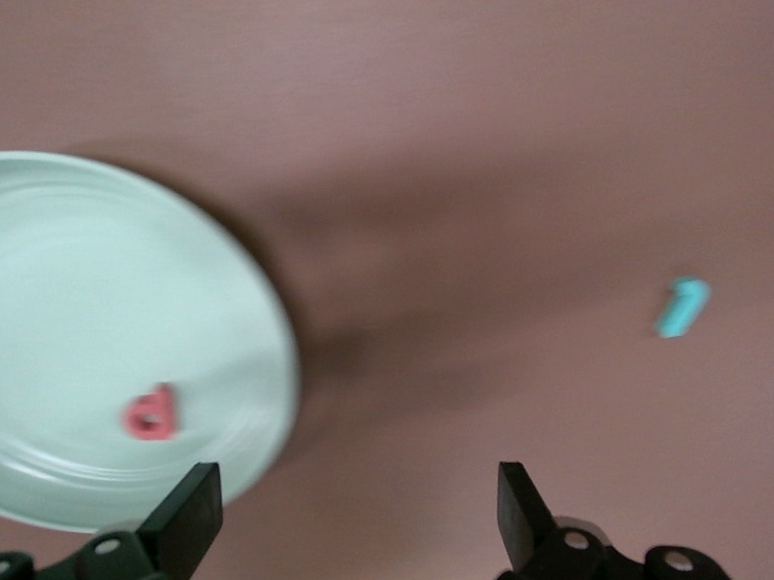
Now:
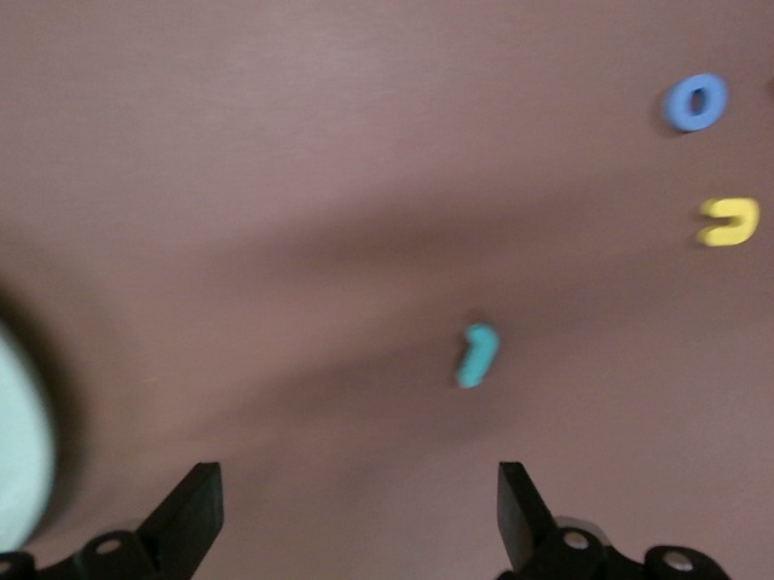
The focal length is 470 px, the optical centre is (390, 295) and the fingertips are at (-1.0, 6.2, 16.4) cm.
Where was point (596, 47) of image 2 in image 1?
out of view
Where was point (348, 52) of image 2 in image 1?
out of view
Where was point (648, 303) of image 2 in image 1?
out of view
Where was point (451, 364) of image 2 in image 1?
[650, 314]
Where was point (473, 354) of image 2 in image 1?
[678, 306]
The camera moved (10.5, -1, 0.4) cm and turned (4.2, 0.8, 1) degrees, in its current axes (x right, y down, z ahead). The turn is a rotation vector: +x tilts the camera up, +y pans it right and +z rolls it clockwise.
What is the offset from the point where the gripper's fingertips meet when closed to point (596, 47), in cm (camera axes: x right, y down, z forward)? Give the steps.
In image 1: out of view, so can't triangulate
Depth by eye ≈ 21.0 cm
Right of the camera ≈ 9.3 cm
Down from the camera ≈ -11.2 cm
Offset = (right, down, depth) − fingertips = (9.3, -11.2, 21.0) − (-1.0, 6.2, 16.4) = (10.3, -17.4, 4.6) cm
Between the fingers? no
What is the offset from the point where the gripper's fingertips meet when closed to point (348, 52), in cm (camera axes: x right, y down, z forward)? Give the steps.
In image 1: out of view, so can't triangulate
Depth by eye ≈ 20.3 cm
Right of the camera = (x − centre x) × depth / focal length = (348 − 390) × 20.3 / 470 = -1.8 cm
Down from the camera = (y − centre y) × depth / focal length = (52 − 295) × 20.3 / 470 = -10.5 cm
Offset = (right, down, depth) − fingertips = (-1.8, -10.5, 20.3) − (-1.0, 6.2, 16.4) = (-0.8, -16.7, 3.9) cm
Between the fingers? no
